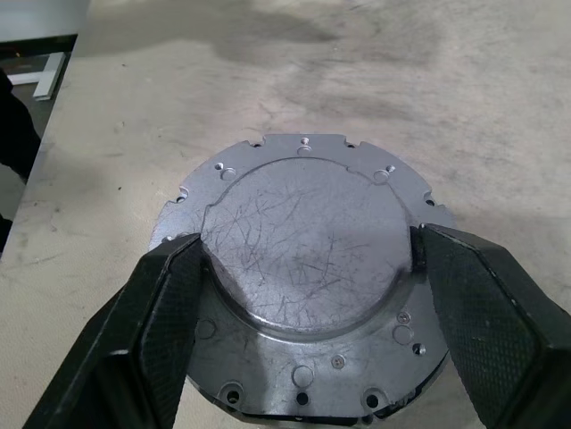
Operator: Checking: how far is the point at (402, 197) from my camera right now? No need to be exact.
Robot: about 11 cm
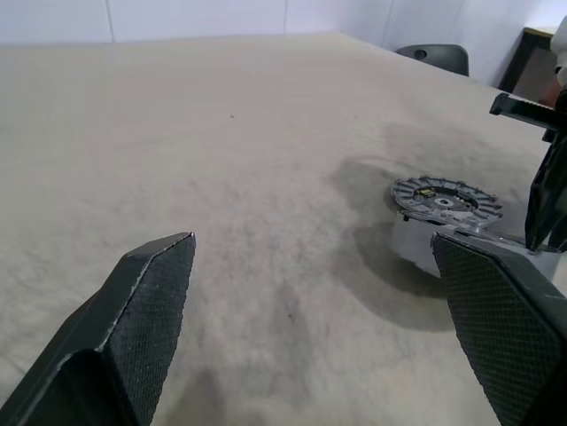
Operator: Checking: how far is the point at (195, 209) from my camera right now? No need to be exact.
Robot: about 27 cm
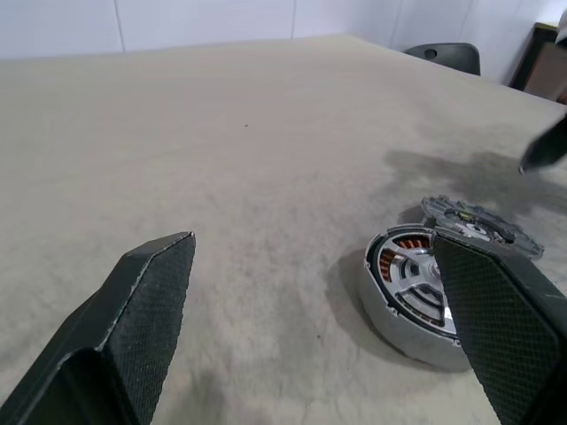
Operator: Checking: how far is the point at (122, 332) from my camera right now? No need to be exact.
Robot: about 6 cm
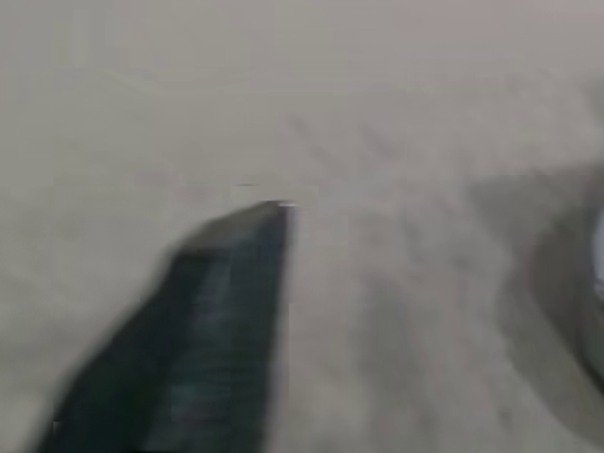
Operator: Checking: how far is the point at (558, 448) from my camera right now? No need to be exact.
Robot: about 19 cm
